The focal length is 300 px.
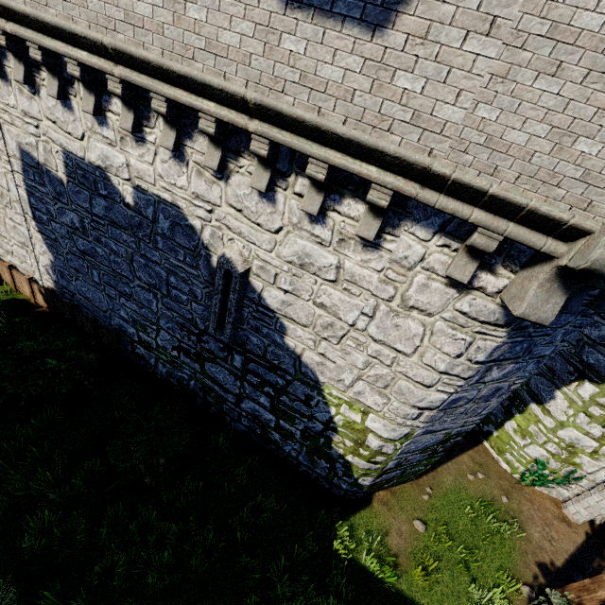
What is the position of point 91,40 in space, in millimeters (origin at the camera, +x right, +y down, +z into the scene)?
(-3389, -4207, 4852)

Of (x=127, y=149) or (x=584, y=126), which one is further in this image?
(x=127, y=149)

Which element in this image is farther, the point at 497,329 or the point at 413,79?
the point at 497,329

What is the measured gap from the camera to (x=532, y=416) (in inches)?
394

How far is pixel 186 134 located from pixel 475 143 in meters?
4.72

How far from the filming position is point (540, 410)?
981 centimetres

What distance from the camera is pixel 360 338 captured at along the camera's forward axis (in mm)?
5875

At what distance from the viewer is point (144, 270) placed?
25.4 feet

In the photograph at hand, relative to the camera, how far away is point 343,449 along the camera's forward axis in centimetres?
757

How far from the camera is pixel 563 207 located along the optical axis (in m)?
3.39

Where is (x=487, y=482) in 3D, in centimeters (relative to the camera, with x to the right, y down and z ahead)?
(625, 609, 1023)

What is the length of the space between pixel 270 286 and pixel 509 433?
10.4 metres

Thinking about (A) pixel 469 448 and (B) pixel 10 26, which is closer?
(B) pixel 10 26

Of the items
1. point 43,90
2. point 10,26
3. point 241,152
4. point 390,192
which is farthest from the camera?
point 43,90

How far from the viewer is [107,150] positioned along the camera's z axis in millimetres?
6465

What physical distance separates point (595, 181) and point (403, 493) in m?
9.20

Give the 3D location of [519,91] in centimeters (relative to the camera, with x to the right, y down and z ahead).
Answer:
(223, -217, 310)

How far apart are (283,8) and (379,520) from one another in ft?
35.8

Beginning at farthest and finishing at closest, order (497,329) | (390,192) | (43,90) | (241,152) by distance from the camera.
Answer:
(43,90) > (241,152) > (497,329) > (390,192)

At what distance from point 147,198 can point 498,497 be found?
13.5 meters

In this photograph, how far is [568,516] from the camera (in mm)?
9844

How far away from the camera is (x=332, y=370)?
6547mm

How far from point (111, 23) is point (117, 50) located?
0.34m
